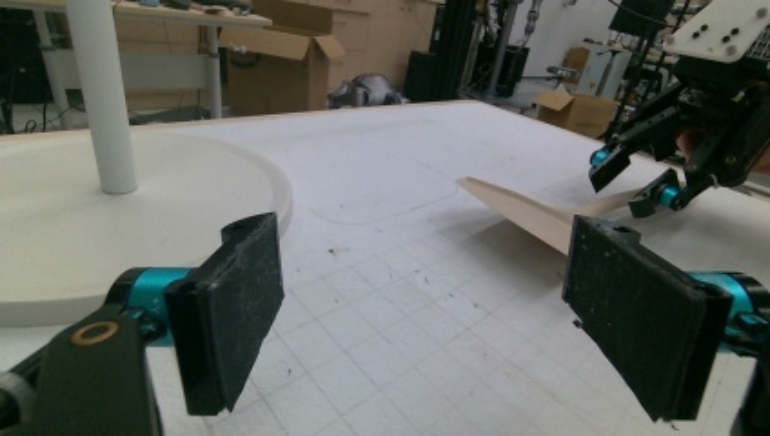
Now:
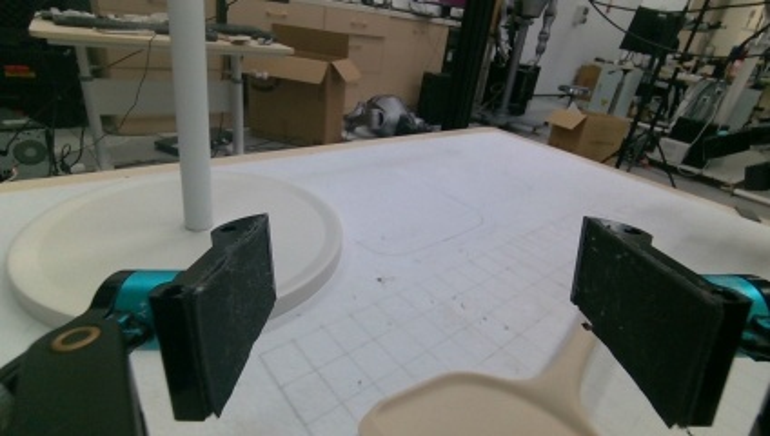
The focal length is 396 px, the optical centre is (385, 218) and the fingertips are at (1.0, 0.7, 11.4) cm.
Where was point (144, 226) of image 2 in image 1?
[50, 188]
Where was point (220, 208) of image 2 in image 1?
[151, 172]
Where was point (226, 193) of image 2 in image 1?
[165, 157]
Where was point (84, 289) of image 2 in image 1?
out of view
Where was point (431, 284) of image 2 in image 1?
[392, 256]
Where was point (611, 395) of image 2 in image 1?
[594, 384]
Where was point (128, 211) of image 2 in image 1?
[32, 171]
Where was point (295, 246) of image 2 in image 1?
[233, 211]
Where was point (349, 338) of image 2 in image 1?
[286, 318]
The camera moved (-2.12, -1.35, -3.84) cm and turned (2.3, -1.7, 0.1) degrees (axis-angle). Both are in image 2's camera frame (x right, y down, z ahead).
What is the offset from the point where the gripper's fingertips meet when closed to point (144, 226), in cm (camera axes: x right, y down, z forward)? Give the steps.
In image 1: (50, 188)
Lens distortion: small
Corrected for the turn = (50, 188) rotated by (-2.3, 1.7, -0.1) degrees = (70, 205)
Disparity in x = 70 − 144 = -74 px
Pixels from centre = 70 − 385 = -315 px
Depth = (focal length × move right − pixels from centre × move ahead) ÷ disparity = (396 × (-2.12) − (-315) × (-3.84)) ÷ (-74) = (-839.52 − 1209.6) ÷ (-74) = -2049.12 ÷ (-74) = 27.7 cm
Right of the camera = (x − centre x) × depth ÷ focal length = (144 − 385) × 27.7 ÷ 396 = -16.9 cm
Down from the camera = (y − centre y) × depth ÷ focal length = (226 − 218) × 27.7 ÷ 396 = 0.6 cm
From the fingertips = (right, down, depth) − fingertips = (-16.9, 0.6, 27.7) − (1.0, 0.7, 11.4) = (-17.9, -0.1, 16.3) cm
Between the fingers? no
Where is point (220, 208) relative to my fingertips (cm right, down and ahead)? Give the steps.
In image 1: (151, 172)
Lens distortion: small
Corrected for the turn = (151, 172) rotated by (-2.3, 1.7, -0.1) degrees = (167, 189)
Disparity in x = 167 − 220 = -53 px
Pixels from centre = 167 − 385 = -218 px
Depth = (focal length × move right − pixels from centre × move ahead) ÷ disparity = (396 × (-2.12) − (-218) × (-3.84)) ÷ (-53) = (-839.52 − 837.12) ÷ (-53) = -1676.64 ÷ (-53) = 31.6 cm
Right of the camera = (x − centre x) × depth ÷ focal length = (220 − 385) × 31.6 ÷ 396 = -13.2 cm
Down from the camera = (y − centre y) × depth ÷ focal length = (208 − 218) × 31.6 ÷ 396 = -0.8 cm
From the fingertips = (right, down, depth) − fingertips = (-13.2, -0.8, 31.6) − (1.0, 0.7, 11.4) = (-14.2, -1.5, 20.2) cm
Between the fingers? no
